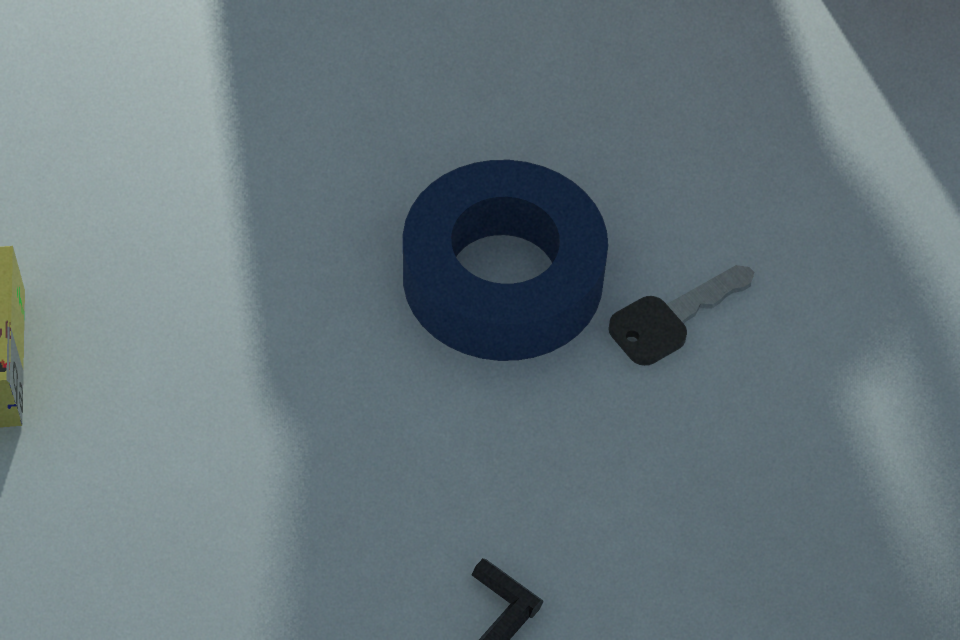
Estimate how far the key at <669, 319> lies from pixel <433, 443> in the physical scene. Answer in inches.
~3.2 inches.
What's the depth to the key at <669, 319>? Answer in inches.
~23.3 inches.
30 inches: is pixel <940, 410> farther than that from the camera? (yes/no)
No.
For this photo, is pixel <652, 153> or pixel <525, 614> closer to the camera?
Pixel <525, 614>.
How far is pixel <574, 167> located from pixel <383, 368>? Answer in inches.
~3.8 inches.
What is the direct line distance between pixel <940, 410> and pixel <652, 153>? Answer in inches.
~4.9 inches.
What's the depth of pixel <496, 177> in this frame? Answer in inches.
~23.6 inches.
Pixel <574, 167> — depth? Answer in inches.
~24.7 inches.
